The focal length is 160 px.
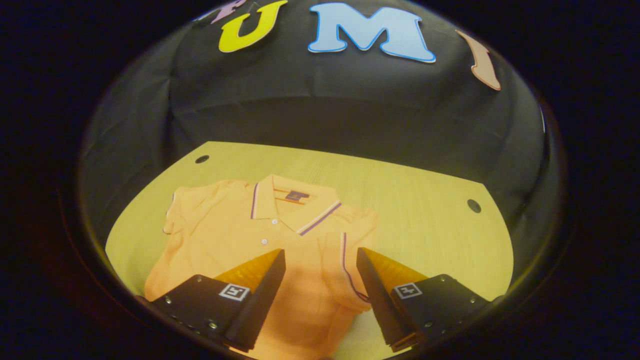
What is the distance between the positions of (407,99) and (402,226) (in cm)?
35.1

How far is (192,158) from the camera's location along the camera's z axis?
436 mm

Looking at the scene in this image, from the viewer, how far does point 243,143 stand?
0.54 m

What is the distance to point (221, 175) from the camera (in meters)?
0.36

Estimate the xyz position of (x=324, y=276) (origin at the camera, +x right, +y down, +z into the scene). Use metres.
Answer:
(0.006, 0.135, 0.175)

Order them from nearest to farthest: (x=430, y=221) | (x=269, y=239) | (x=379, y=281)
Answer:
1. (x=379, y=281)
2. (x=269, y=239)
3. (x=430, y=221)

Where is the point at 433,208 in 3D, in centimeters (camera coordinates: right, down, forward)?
(24.8, 6.0, 28.5)

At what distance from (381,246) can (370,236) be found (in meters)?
0.03

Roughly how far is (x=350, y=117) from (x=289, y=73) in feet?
0.78

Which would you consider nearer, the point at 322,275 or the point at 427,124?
the point at 322,275

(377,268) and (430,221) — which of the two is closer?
(377,268)

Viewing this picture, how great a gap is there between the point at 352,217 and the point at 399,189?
149mm

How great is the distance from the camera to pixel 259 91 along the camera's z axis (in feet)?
1.32

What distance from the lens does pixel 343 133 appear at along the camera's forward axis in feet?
1.41

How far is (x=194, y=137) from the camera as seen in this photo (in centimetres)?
55.0

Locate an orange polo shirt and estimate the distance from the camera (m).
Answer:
(280, 234), 0.237 m

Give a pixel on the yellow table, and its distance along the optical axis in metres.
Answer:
[425, 215], 0.270 metres

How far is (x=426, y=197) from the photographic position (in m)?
0.31

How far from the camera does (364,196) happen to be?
31.7cm
